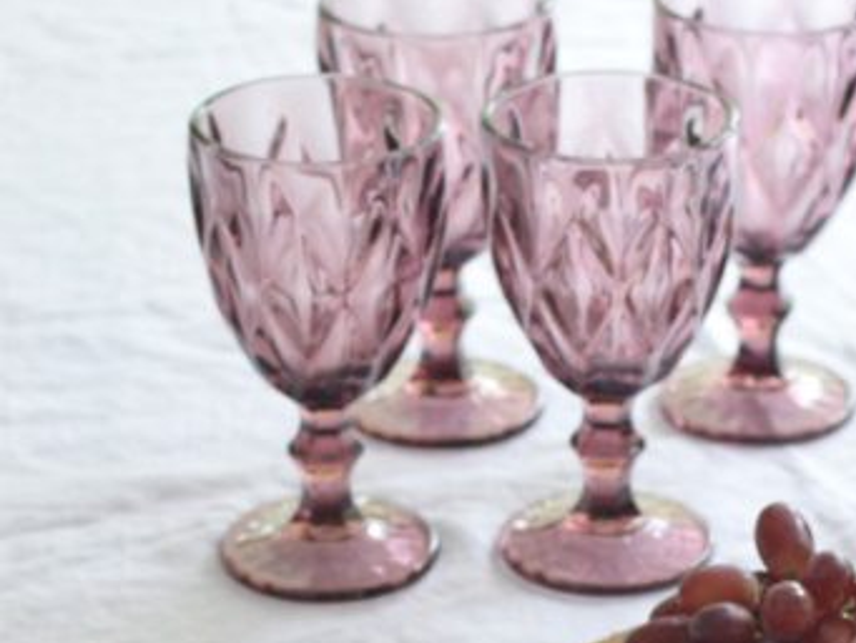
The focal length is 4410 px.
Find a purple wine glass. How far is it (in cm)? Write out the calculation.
Position in the image: (320, 300)
Edges: (315, 74), (330, 594)
Size in pixels = √((330 - 315)² + (594 - 74)²) = 520 px
True size ≈ 16.9 cm
Distance = focal length · true size / size in pixels = 4410 · 16.9 / 520 = 143.3 cm
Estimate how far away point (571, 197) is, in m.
1.412
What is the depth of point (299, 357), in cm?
143.3
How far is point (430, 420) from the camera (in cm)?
160.2
